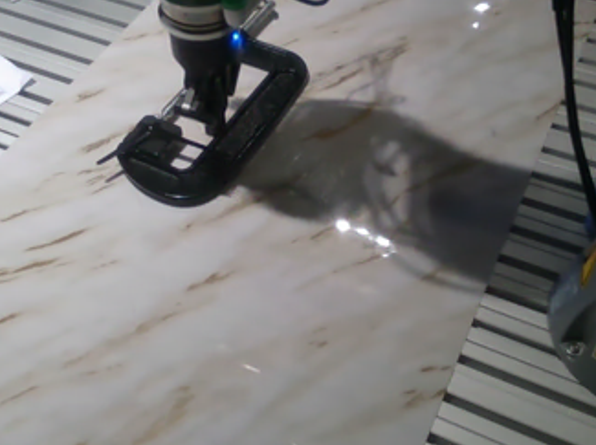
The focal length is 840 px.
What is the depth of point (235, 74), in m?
0.978
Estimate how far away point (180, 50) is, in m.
0.878
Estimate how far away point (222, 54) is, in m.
0.880
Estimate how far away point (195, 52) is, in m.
0.871
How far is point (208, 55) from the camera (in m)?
0.875
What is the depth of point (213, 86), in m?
0.923
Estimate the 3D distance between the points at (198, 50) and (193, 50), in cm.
0.6
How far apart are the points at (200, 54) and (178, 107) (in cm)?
6.6
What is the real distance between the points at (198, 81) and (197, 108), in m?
0.031
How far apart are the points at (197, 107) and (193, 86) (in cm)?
2.2
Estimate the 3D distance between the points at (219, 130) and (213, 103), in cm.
5.3
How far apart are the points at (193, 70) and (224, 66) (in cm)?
5.3
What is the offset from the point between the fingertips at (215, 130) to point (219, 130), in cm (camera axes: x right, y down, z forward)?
0.6, 0.1, -1.9
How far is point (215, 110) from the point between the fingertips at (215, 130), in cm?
5.4
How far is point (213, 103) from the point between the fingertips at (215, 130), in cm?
6.9
